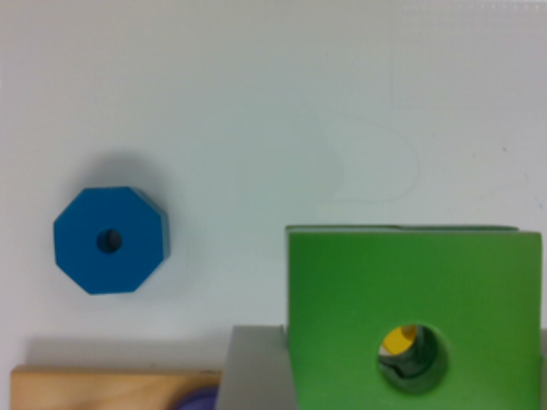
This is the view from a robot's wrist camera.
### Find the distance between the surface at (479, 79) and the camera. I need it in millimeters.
381 millimeters

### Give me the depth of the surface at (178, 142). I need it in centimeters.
37.5 centimeters

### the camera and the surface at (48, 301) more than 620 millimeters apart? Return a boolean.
false

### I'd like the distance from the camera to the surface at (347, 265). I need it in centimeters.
8.4 centimeters

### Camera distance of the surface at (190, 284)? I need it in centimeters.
37.7 centimeters

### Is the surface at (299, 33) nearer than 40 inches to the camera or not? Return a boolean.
true

